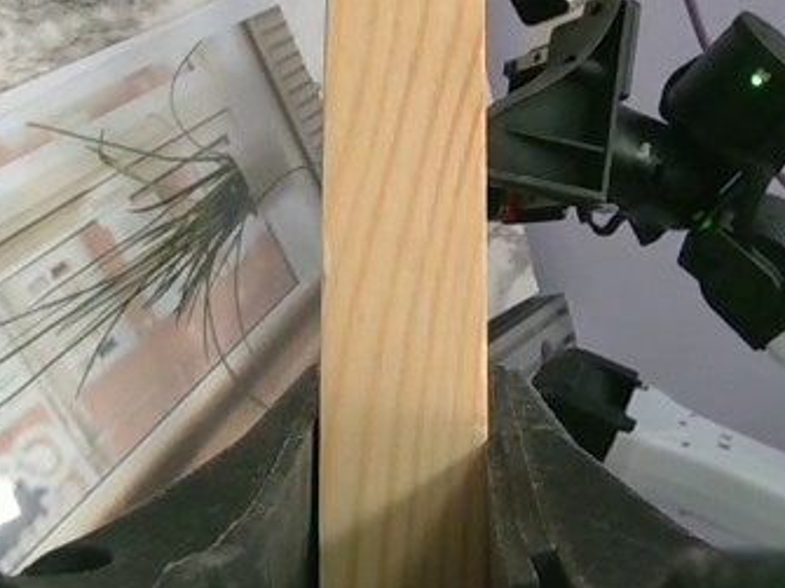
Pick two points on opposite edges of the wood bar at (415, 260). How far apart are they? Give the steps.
Actual span: about 1.9 cm
Opposite edges: (324, 260), (486, 260)
Span in pixels = 486 - 324 = 162 px
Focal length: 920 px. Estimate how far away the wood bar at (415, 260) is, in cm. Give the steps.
Depth = focal length * actual span / span in pixels = 920 * 1.9 / 162 = 10.8 cm
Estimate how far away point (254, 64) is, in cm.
56.7
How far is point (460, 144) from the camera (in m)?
0.113
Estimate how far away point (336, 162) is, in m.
0.111
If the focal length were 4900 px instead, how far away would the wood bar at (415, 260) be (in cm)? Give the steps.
Depth = focal length * actual span / span in pixels = 4900 * 1.9 / 162 = 57.5 cm
